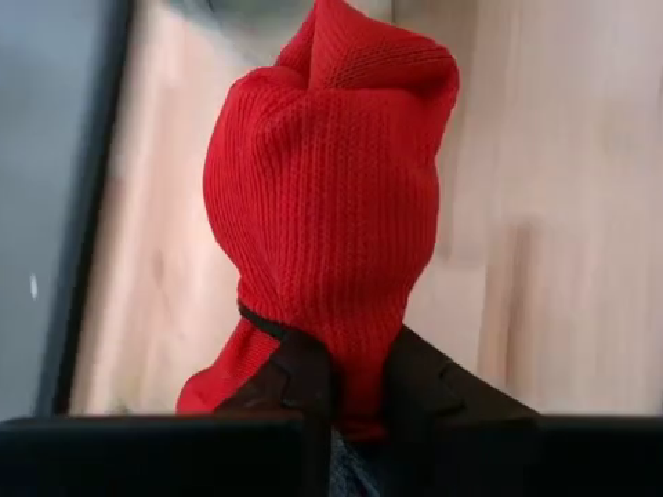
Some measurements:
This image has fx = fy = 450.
[INFO] lens-to-spot at pixel 366,46 distance: 9.1cm.
[INFO] depth at the spot at pixel 328,87: 9.1cm.
[INFO] the spot at pixel 553,112 z-depth: 24.4cm.
[INFO] depth of the spot at pixel 426,383: 6.8cm.
[INFO] the spot at pixel 375,140 depth estimate: 8.1cm.
[INFO] the spot at pixel 297,405 z distance from camera: 6.1cm.
[INFO] distance camera to the spot at pixel 144,39: 36.2cm.
[INFO] true distance the spot at pixel 297,405 to the spot at pixel 553,112: 24.0cm.
